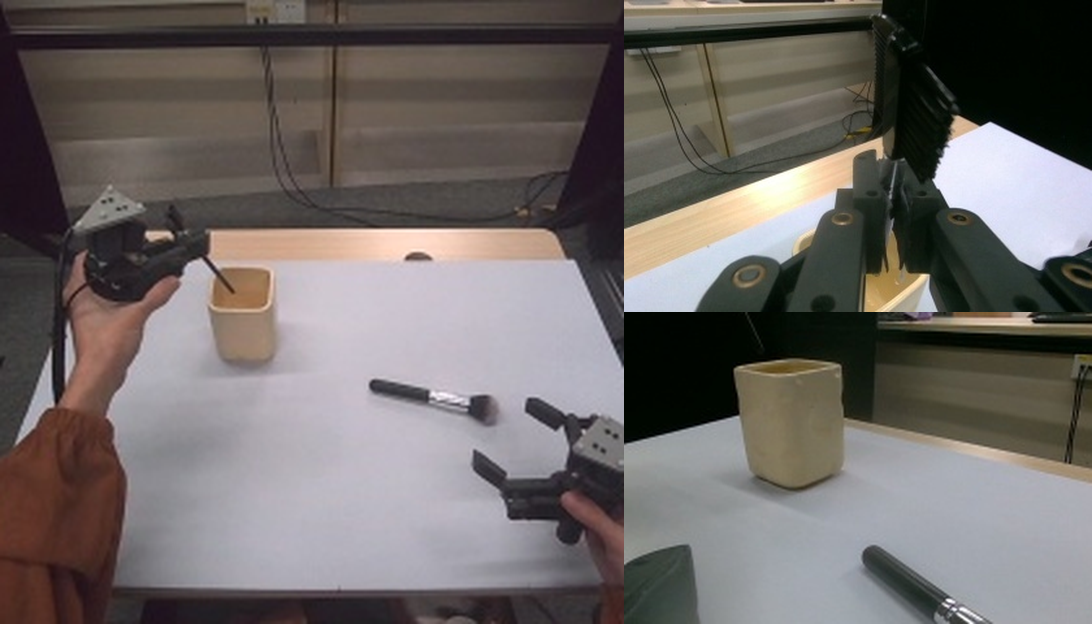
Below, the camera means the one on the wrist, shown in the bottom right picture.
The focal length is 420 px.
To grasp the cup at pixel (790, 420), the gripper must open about 0.101 metres.
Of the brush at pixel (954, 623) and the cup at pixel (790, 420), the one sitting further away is the cup.
